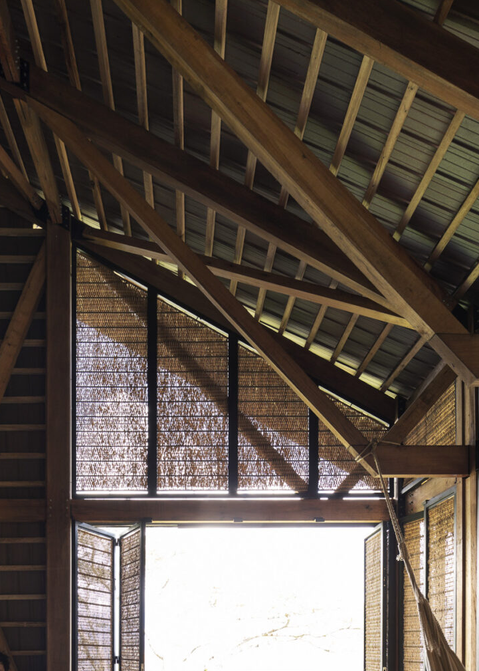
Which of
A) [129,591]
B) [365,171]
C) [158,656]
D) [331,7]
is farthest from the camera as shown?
[158,656]

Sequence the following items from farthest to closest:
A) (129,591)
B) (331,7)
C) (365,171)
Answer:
(129,591) > (365,171) > (331,7)

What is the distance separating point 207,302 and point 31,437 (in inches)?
68.9

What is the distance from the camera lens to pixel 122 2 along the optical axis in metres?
3.62

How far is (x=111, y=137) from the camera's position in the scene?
205 inches

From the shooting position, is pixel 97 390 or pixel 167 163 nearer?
pixel 167 163

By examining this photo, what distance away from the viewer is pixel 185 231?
701 cm

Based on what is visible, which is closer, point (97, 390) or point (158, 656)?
point (97, 390)

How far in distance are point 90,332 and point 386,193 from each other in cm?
351

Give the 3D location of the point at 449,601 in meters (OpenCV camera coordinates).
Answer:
(1.31, 1.66, 6.19)

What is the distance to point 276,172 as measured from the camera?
346cm

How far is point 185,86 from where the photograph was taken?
5.05 m

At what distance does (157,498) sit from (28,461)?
41.5 inches

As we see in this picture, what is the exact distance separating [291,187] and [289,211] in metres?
2.21

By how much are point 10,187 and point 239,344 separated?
2.20 m

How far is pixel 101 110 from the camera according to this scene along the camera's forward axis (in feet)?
17.2

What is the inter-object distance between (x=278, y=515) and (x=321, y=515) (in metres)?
0.33

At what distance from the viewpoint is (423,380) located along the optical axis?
7130 mm

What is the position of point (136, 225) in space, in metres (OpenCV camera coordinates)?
(-0.78, -0.84, 7.45)

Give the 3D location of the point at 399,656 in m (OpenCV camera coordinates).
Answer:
(1.23, 2.46, 7.60)

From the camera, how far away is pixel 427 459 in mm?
5609

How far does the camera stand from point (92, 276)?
314 inches

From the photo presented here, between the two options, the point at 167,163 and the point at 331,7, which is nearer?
the point at 331,7
